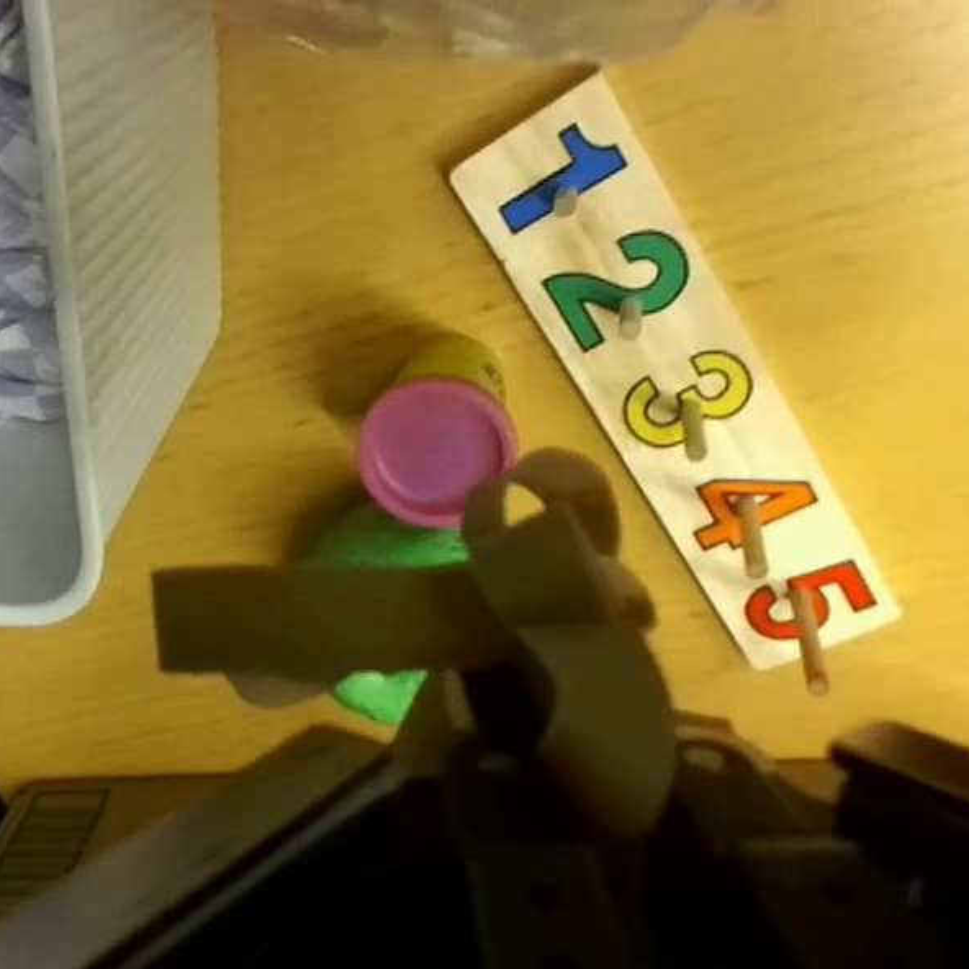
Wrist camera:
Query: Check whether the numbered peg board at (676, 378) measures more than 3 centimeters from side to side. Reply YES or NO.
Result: YES
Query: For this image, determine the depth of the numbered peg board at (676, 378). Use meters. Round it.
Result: roughly 0.40 meters
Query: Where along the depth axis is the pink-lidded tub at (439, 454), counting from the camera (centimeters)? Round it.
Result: roughly 38 centimeters
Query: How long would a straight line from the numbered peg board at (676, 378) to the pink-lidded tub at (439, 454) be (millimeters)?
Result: roughly 87 millimeters
